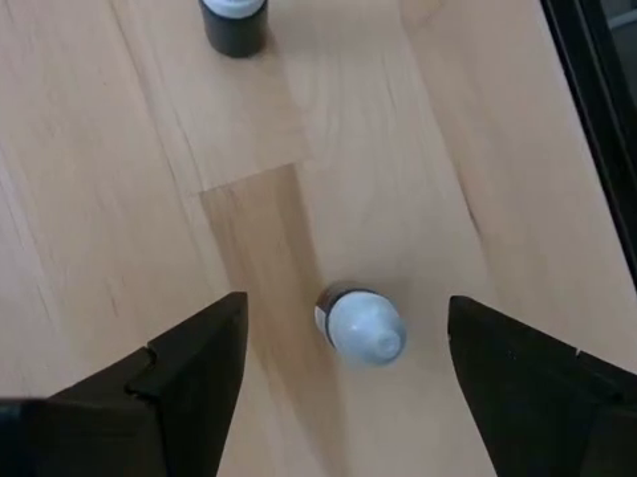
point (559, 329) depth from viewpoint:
5.8 inches
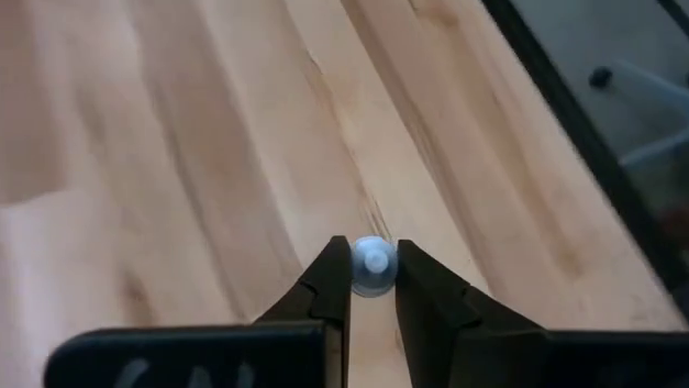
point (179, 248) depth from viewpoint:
7.3 inches
